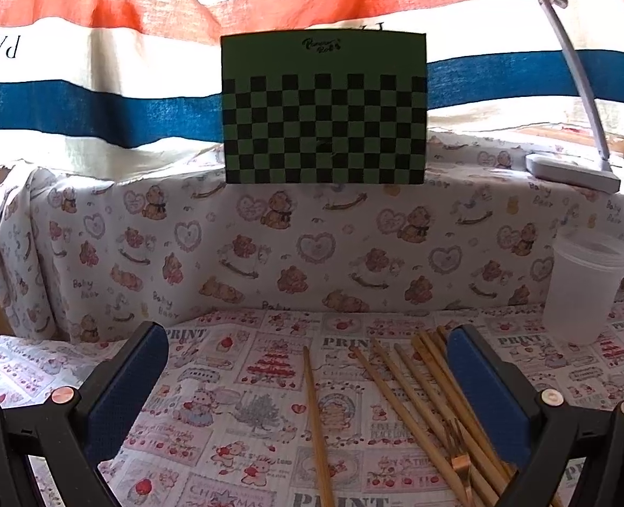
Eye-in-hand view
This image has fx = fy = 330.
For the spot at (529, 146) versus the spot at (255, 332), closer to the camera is the spot at (255, 332).
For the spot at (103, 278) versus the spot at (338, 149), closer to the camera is the spot at (338, 149).
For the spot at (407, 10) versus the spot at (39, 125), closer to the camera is the spot at (39, 125).
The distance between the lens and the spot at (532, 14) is 0.276 meters.
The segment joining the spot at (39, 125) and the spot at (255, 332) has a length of 0.353 meters.
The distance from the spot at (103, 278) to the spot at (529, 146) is 0.601 meters.
